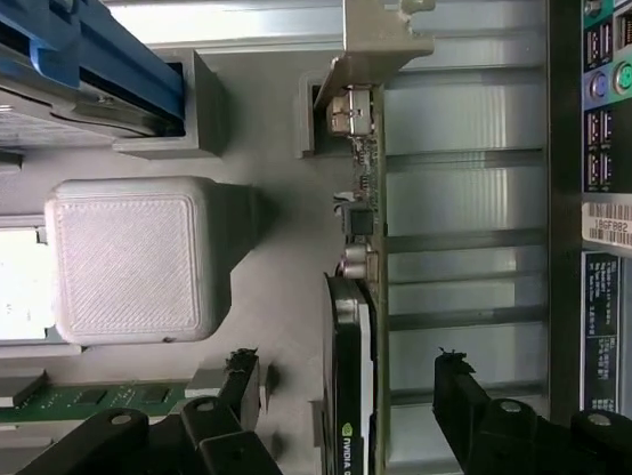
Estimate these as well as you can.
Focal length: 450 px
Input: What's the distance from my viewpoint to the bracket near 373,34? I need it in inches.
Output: Approximately 3.6 in.
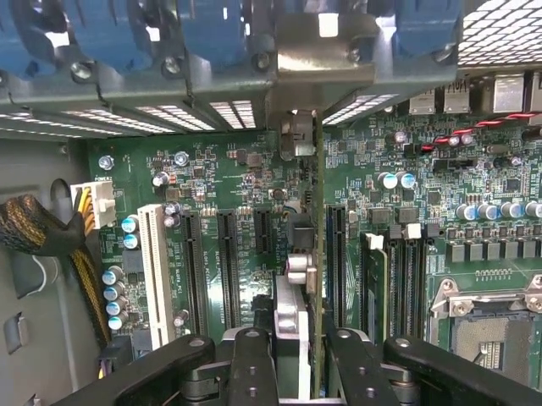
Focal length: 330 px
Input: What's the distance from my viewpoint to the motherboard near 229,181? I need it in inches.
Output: Approximately 7.4 in.
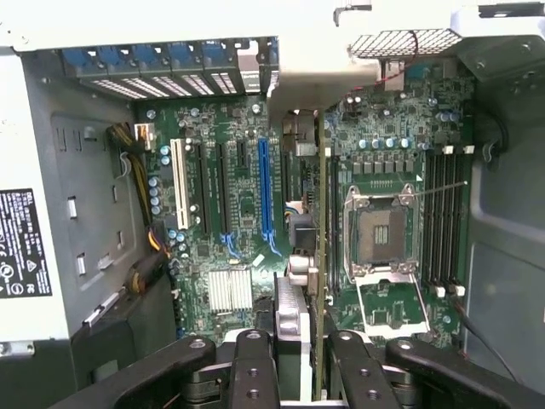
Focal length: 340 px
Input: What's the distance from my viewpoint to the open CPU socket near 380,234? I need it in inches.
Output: Approximately 13.6 in.
